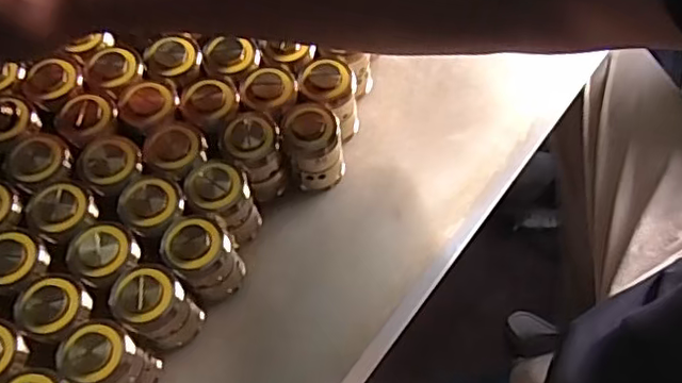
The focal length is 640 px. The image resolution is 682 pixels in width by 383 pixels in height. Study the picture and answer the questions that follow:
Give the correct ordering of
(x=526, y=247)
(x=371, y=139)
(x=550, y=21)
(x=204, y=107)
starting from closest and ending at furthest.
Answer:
(x=550, y=21)
(x=204, y=107)
(x=371, y=139)
(x=526, y=247)

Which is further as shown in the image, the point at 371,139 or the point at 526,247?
the point at 526,247

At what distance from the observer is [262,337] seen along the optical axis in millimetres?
419

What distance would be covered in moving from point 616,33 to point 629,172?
0.336m

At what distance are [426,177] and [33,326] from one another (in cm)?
26.7

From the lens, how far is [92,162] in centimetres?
40.4

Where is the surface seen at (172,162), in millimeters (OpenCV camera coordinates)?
(-106, -19, 413)

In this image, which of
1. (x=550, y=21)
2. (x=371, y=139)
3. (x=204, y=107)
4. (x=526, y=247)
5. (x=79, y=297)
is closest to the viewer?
(x=550, y=21)

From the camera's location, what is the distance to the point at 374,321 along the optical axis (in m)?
0.425

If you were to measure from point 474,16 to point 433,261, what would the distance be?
0.175 m

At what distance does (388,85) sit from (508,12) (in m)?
0.173

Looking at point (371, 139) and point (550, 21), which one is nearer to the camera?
point (550, 21)

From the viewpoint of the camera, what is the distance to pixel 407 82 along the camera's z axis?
1.630ft

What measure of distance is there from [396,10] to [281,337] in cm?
21.9

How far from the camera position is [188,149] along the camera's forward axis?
1.378 ft

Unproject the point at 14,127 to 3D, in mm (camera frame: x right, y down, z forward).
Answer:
(-210, -42, 428)

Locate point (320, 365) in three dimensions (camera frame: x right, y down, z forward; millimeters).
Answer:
(-13, 112, 412)

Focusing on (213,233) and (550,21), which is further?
(213,233)

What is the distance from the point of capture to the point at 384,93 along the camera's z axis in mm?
498

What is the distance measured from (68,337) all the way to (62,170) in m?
0.116

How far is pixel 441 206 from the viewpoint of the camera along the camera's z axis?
45.7cm

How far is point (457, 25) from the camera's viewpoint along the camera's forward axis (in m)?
0.350

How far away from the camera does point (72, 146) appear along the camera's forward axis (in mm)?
427
